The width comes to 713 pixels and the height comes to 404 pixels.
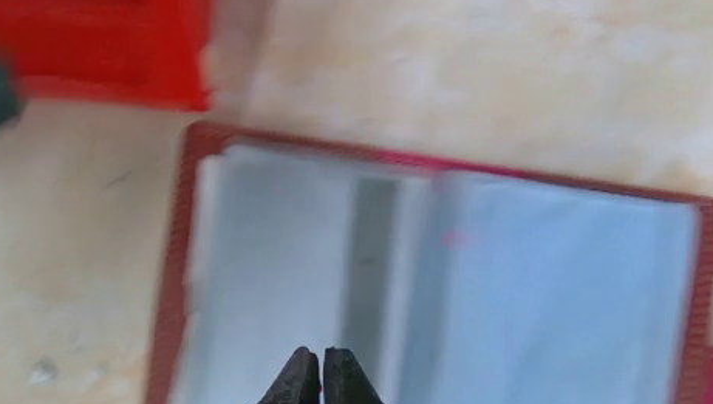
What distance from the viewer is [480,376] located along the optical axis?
183 mm

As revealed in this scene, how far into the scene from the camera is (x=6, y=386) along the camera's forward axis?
0.203 metres

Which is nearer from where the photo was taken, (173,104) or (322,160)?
(173,104)

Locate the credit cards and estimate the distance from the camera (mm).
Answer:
(568,325), 183 mm

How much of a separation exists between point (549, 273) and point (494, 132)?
45mm

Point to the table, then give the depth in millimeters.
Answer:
[552,47], 203 millimeters

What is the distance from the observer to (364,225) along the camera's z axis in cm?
20.1

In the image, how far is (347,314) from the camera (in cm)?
19.8

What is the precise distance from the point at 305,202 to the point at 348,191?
0.53 inches

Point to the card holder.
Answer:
(460, 294)

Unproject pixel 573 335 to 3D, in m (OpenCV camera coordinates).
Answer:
(0.060, 0.037, 0.183)

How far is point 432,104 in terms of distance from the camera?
0.204 m

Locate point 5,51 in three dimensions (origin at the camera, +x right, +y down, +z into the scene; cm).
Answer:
(-9.1, -3.9, 17.4)

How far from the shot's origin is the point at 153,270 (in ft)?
0.667

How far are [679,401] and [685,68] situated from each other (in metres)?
0.096

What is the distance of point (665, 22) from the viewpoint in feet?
0.662

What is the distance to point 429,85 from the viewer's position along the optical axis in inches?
8.04

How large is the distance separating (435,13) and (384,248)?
2.83 inches

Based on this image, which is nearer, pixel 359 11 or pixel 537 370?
pixel 537 370
